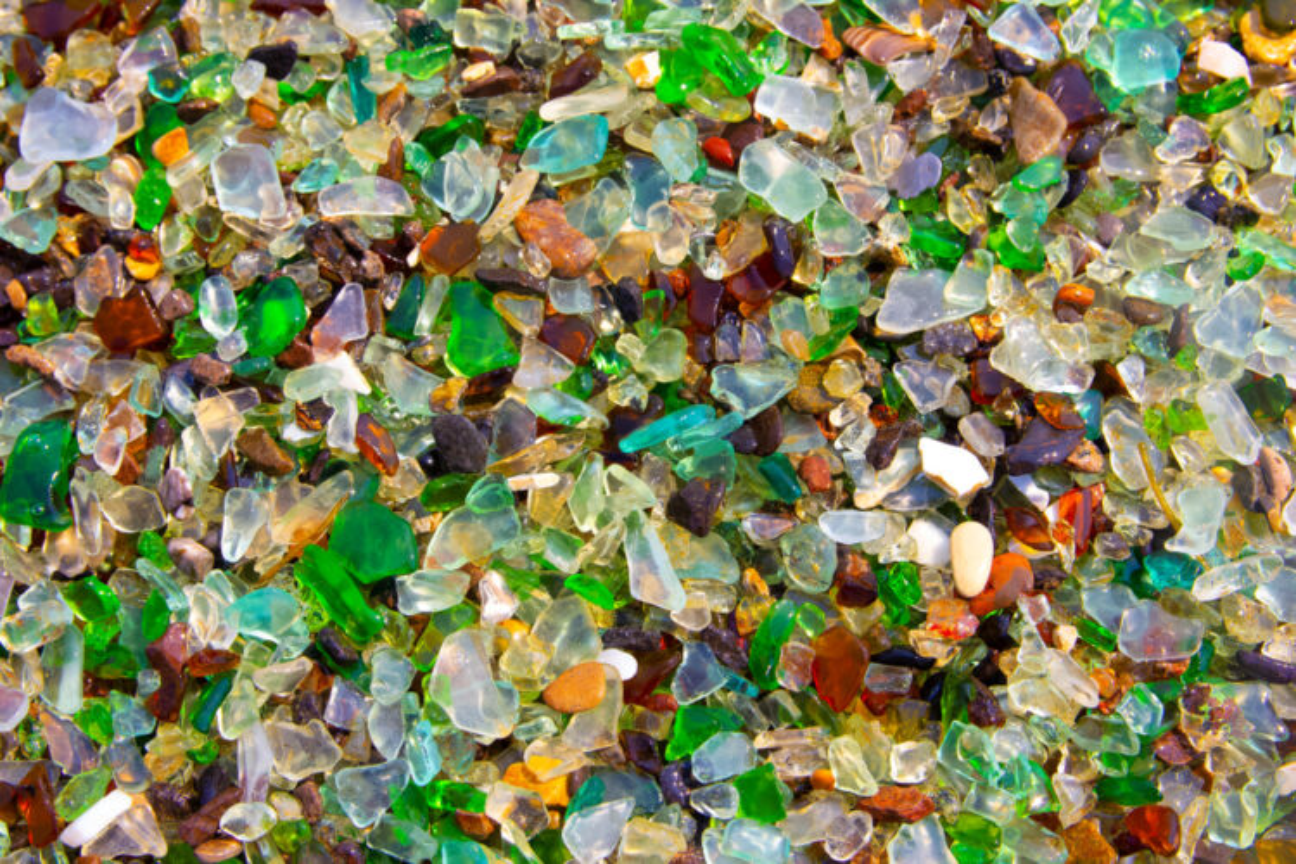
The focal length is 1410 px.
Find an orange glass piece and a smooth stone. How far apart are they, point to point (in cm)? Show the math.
Orange glass piece: at (838, 666), depth ≈ 21.3 cm
Smooth stone: at (972, 557), depth ≈ 21.5 cm
Offset across the image ≈ 2.6 cm
Depth offset = 21.5 - 21.3 = 0.2 cm
Total distance = √(offset across the image² + depth offset²) = √(2.6² + 0.2²) = 2.6 cm
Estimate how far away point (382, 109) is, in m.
0.23
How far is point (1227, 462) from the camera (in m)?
0.23
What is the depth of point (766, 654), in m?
0.22
